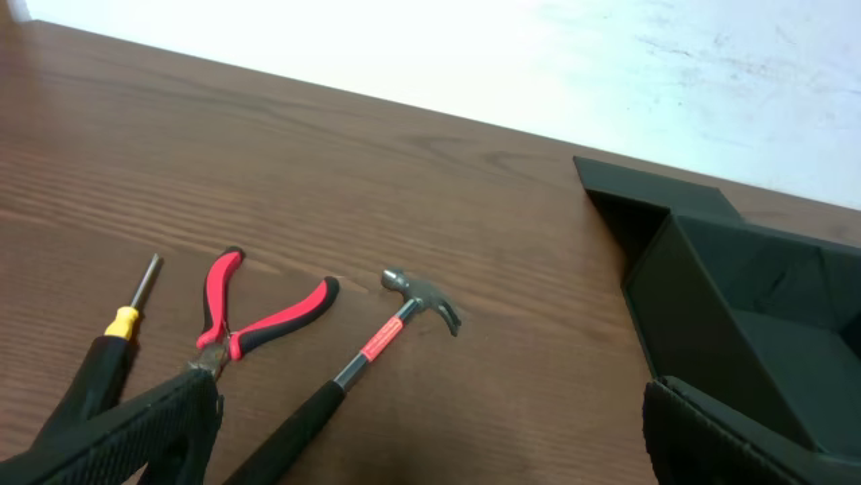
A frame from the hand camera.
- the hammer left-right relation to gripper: Left
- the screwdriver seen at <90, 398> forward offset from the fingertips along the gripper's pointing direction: 8 cm
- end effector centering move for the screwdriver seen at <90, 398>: 16 cm left, then 8 cm down
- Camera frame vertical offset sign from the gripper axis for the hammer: Down
